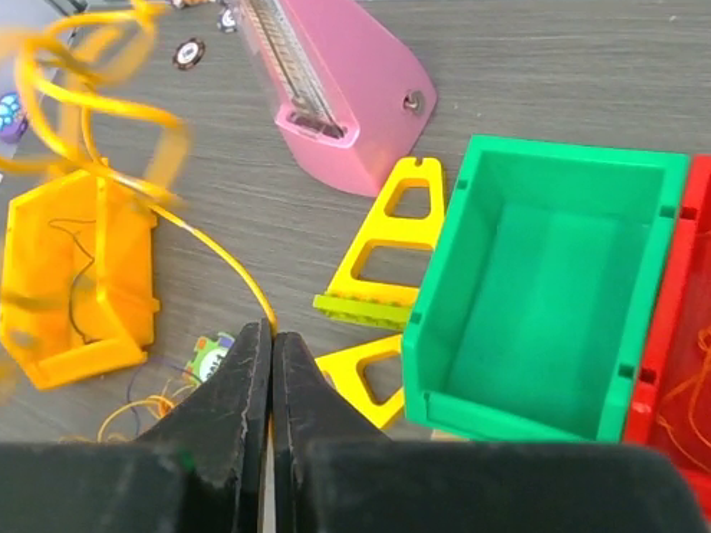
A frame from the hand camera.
Of the surface at column 480, row 361 and the surface at column 572, row 527, is the latter farther from the camera? Return JSON.
Answer:
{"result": false}
Of the surface at column 286, row 413 and the surface at column 240, row 306, is the latter farther from the camera? Return JSON.
Answer:
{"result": true}
Of the surface at column 239, row 151 and the surface at column 615, row 415, is the latter farther from the camera? Return JSON.
Answer:
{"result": false}
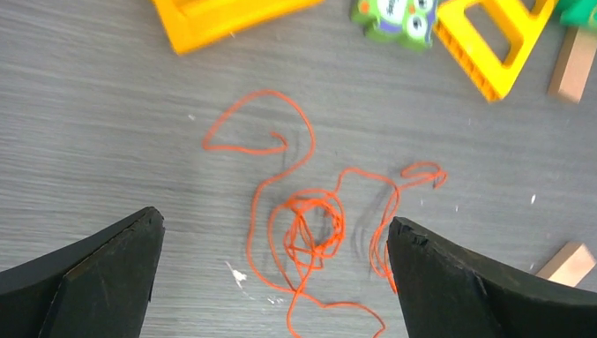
Of the surface at column 391, row 330 and the surface at column 0, row 336, is the latter farther from the camera? Return JSON.
Answer:
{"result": false}
